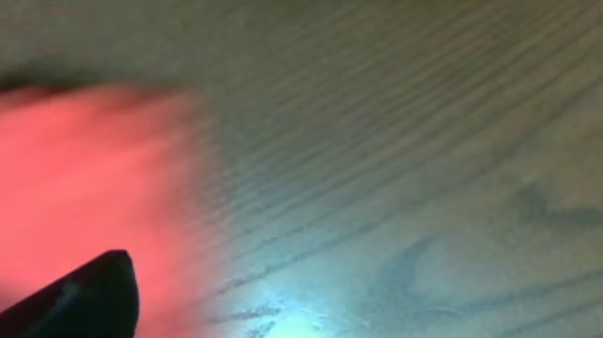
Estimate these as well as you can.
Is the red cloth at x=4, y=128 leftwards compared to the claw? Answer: yes
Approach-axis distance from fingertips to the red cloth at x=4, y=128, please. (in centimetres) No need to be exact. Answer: 14 centimetres
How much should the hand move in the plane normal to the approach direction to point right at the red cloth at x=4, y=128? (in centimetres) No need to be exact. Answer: 16 centimetres to the left, then 4 centimetres down
